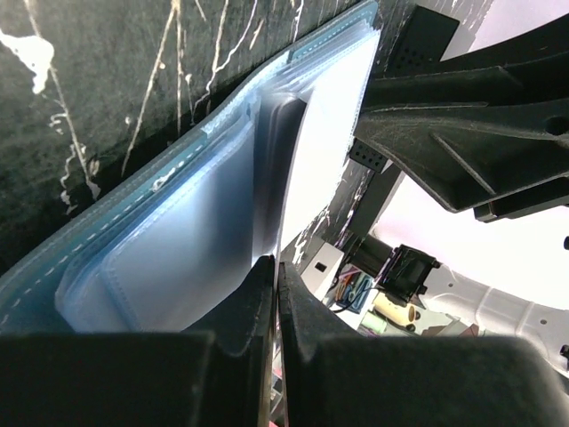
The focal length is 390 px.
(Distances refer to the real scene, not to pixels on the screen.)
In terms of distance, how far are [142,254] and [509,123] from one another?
0.146 m

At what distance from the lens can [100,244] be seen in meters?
0.072

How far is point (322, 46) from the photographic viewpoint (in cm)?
12.7

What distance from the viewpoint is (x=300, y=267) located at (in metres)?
0.347

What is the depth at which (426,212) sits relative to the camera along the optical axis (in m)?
0.877

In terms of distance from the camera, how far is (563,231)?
0.729 meters

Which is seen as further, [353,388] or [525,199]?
[525,199]

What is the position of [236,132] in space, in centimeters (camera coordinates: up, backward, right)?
(2.1, -9.9, -1.2)

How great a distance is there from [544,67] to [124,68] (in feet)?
0.570

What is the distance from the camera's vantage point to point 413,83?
0.570ft

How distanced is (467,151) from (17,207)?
173 mm

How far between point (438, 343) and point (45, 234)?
0.231ft

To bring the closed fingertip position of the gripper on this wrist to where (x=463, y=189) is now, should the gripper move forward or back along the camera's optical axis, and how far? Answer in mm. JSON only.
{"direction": "forward", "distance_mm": 50}

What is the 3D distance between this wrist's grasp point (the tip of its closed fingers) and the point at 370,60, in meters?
0.087

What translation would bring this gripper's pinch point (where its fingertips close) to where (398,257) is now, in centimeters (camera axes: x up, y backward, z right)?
(-5.2, -47.7, 18.9)

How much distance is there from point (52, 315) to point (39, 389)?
0.047m

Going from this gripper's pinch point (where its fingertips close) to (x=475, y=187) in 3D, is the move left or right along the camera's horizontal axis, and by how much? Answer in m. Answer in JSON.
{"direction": "right", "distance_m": 0.101}

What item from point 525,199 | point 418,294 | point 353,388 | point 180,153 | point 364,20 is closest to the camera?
point 353,388

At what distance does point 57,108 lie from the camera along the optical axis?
2.38 inches

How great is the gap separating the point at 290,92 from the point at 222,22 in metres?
0.034

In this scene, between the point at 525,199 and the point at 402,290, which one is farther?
the point at 402,290

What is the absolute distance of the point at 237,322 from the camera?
0.082 m

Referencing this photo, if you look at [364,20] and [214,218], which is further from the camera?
[364,20]

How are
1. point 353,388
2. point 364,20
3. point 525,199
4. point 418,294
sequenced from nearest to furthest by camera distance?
1. point 353,388
2. point 364,20
3. point 525,199
4. point 418,294

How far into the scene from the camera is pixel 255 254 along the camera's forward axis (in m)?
0.136

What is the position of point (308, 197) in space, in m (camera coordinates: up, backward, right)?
(0.007, -0.176, 0.011)

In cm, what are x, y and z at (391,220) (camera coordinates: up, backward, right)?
(-1.6, -94.5, 26.2)
